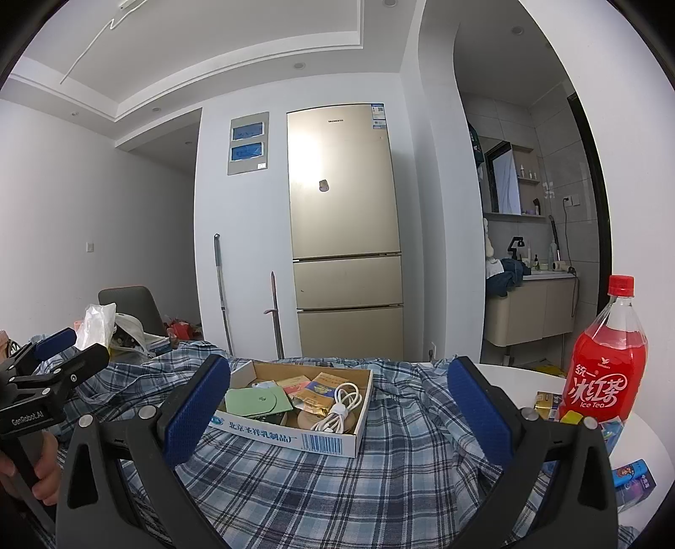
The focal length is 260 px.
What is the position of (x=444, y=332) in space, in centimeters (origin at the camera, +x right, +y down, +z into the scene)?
(60.3, 28.4, 135.3)

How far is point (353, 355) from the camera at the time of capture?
4.190 feet

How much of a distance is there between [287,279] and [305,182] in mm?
767

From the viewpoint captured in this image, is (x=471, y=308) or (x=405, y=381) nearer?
(x=405, y=381)

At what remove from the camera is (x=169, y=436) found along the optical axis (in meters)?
0.06

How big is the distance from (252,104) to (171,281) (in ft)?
8.13

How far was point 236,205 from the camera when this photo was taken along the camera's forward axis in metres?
1.77

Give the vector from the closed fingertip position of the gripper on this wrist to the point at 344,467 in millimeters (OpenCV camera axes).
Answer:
(8, 178, 115)

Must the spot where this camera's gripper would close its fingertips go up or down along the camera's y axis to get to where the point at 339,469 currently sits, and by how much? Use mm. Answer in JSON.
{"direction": "down", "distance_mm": 179}

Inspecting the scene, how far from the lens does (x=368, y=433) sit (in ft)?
1.02

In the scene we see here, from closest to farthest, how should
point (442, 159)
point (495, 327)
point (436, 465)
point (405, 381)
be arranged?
point (436, 465) < point (405, 381) < point (442, 159) < point (495, 327)

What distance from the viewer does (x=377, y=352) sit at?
49.79 inches

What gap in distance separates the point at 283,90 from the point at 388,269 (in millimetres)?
1688

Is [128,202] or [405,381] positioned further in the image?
[128,202]

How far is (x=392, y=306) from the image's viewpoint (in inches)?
48.88

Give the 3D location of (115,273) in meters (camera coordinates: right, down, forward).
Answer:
(-2.378, -0.087, 2.037)

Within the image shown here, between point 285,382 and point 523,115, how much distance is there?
262.6 cm

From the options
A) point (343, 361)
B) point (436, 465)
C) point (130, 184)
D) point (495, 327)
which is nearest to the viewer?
point (436, 465)

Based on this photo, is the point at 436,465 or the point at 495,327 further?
the point at 495,327

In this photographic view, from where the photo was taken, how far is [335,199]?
3.972ft

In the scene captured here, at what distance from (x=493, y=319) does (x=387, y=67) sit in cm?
200.6

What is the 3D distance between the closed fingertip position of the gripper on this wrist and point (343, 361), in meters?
0.40

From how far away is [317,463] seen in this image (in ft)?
0.83

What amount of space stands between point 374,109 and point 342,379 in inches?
51.88

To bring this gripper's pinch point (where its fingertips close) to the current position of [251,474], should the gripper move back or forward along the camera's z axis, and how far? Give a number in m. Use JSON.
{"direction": "forward", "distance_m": 0.098}

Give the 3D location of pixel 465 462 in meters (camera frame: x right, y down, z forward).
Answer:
(0.133, 0.187, 0.196)

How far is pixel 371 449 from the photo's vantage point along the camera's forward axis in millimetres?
277
